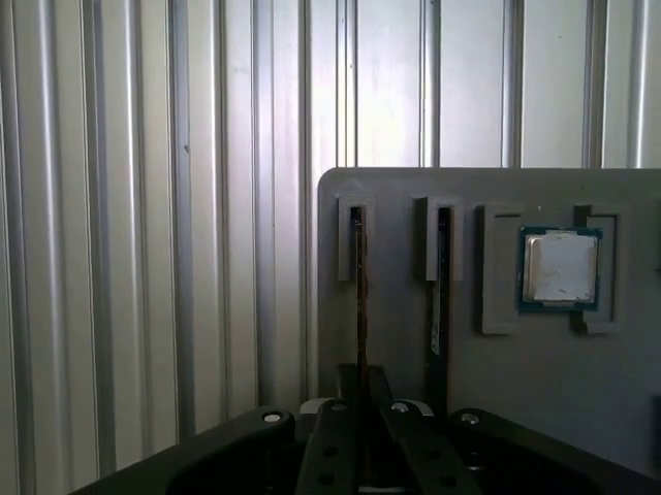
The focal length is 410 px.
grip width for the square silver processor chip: 3.3 cm
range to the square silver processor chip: 17.7 cm
